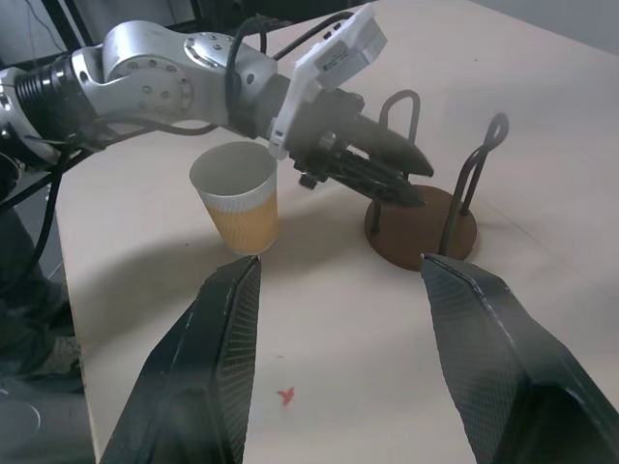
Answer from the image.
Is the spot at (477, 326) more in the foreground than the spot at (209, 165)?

Yep

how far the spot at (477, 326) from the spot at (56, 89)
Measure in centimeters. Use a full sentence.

The Euclidean distance from the spot at (477, 326) to the spot at (56, 89) measures 29.2 centimetres.

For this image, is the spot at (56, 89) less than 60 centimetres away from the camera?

Yep

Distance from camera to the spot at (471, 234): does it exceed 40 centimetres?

Nope

